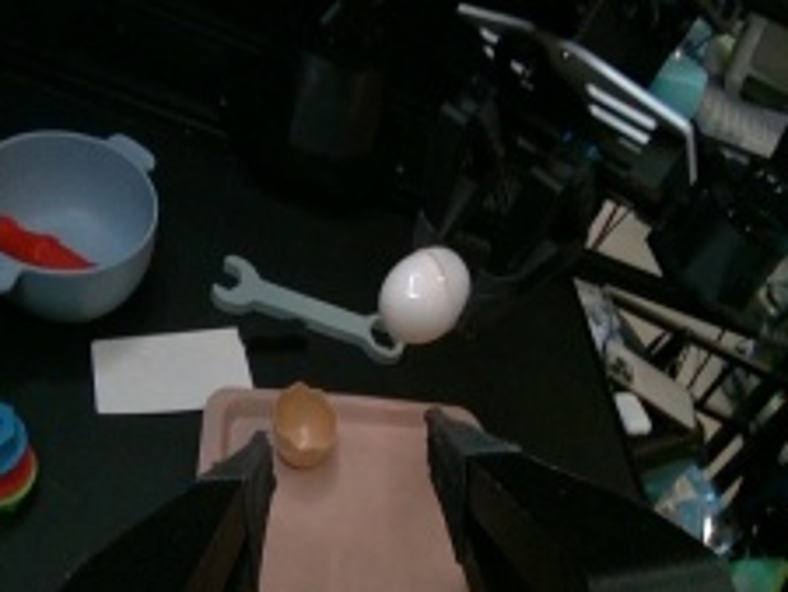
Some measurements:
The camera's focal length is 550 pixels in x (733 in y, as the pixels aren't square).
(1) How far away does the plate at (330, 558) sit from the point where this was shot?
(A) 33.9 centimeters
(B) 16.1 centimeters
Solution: (A)
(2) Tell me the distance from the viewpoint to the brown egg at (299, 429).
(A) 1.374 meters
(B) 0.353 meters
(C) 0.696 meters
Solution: (B)
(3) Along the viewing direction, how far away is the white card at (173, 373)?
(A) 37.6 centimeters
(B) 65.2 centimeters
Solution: (A)
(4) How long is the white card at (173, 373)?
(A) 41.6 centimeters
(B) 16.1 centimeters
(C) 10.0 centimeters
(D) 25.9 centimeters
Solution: (C)
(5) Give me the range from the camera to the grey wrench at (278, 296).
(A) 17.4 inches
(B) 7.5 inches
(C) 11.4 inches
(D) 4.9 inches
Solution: (A)
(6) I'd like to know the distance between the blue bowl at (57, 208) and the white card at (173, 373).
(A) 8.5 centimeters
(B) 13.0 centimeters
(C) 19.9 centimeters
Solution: (B)
